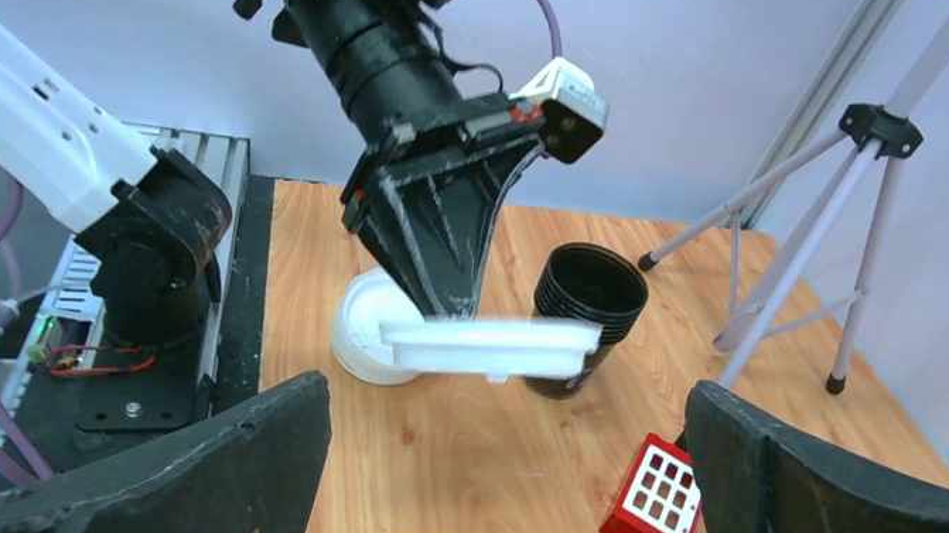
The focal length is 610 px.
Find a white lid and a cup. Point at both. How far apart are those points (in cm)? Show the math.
White lid: pixel (501, 348), depth ≈ 24.3 cm
Cup: pixel (606, 280), depth ≈ 53.7 cm
Difference across the image ≈ 9.0 cm
Depth difference = 53.7 − 24.3 = 29.4 cm
Distance = √(difference across the image² + depth difference²) = √(9.0² + 29.4²) = 30.7 cm
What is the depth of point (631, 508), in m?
0.467
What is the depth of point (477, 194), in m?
0.307
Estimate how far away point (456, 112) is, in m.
0.289
